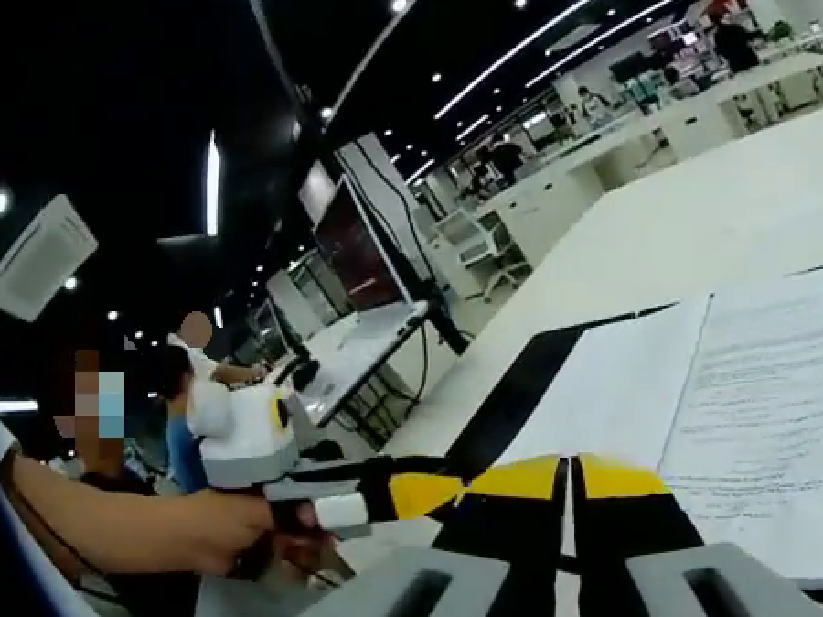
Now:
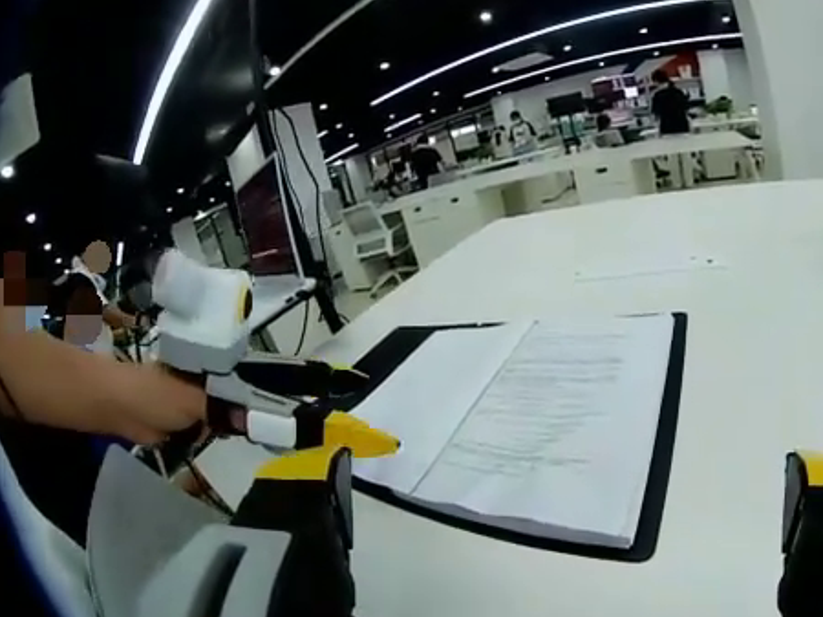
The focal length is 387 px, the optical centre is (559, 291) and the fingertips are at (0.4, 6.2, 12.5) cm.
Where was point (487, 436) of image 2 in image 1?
[707, 466]
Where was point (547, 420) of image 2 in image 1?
[780, 427]
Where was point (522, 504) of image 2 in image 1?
[786, 556]
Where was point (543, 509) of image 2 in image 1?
[815, 559]
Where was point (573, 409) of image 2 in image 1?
[807, 406]
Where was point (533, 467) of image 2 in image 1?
[783, 500]
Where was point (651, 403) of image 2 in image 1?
out of view
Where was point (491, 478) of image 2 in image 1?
[731, 526]
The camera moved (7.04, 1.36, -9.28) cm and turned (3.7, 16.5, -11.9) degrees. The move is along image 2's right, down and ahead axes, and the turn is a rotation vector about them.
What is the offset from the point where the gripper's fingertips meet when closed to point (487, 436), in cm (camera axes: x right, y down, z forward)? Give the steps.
In image 1: (707, 466)
Lens distortion: too large to triangulate
Estimated depth ≈ 33.1 cm
Right of the camera ≈ -6.6 cm
Down from the camera ≈ 13.3 cm
From the fingertips = (right, down, depth) - fingertips = (-6.6, 13.3, 33.1) - (0.4, 6.2, 12.5) = (-7.0, 7.1, 20.6) cm
Would closing now pinch that exact spot? no
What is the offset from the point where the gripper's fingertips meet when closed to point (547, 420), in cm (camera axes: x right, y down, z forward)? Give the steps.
In image 1: (780, 427)
Lens distortion: too large to triangulate
Estimated depth ≈ 33.6 cm
Right of the camera ≈ -1.1 cm
Down from the camera ≈ 11.7 cm
From the fingertips = (right, down, depth) - fingertips = (-1.1, 11.7, 33.6) - (0.4, 6.2, 12.5) = (-1.5, 5.5, 21.1) cm
Would closing now pinch that exact spot? no
